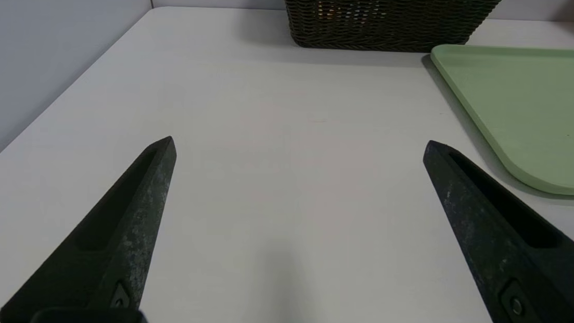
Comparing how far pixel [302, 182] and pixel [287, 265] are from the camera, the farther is pixel [302, 182].
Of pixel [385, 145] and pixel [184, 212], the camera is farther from pixel [385, 145].
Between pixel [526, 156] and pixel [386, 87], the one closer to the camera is pixel [526, 156].
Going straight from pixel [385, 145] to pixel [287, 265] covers 5.9 in.
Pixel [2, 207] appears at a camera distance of 9.1 in.
